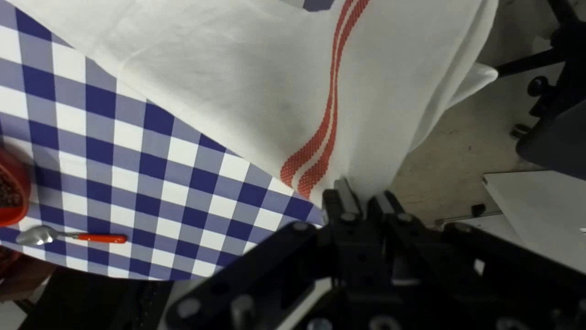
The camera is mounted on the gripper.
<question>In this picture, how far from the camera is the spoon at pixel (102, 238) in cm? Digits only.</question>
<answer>63.1</answer>
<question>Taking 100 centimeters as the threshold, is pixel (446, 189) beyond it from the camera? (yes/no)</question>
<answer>Yes.</answer>
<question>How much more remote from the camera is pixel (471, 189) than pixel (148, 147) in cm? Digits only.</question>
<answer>96.8</answer>
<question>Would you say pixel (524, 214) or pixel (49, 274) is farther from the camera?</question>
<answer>pixel (49, 274)</answer>
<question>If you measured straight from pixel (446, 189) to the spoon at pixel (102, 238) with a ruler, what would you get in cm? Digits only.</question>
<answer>134.7</answer>
